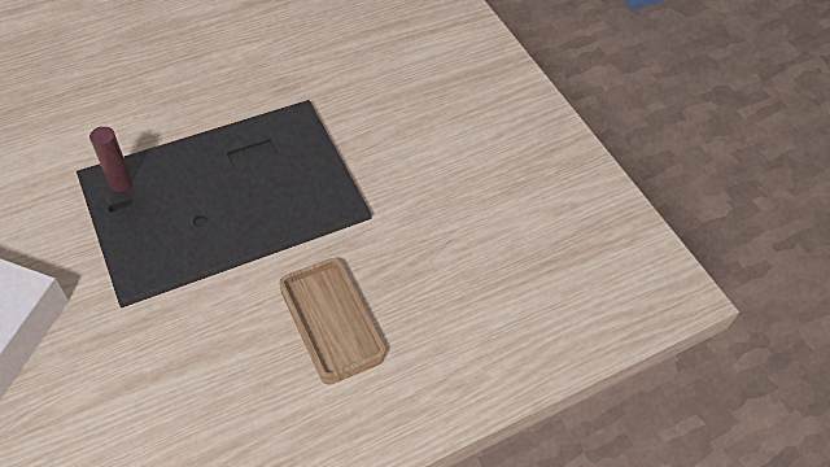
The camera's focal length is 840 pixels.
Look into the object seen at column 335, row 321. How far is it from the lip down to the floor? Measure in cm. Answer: approx. 0.8cm
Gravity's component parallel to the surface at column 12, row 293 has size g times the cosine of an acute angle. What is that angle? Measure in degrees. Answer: approx. 90°
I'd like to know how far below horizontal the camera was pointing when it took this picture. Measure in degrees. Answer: approx. 55°
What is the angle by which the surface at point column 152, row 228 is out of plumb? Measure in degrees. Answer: approx. 90°
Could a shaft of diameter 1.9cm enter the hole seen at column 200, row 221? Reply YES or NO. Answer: NO
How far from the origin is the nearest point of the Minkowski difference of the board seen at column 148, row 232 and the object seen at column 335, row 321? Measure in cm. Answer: approx. 2.7cm
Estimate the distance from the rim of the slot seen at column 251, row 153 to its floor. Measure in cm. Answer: approx. 0.3cm
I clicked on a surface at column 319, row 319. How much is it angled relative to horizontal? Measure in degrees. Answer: approx. 0°
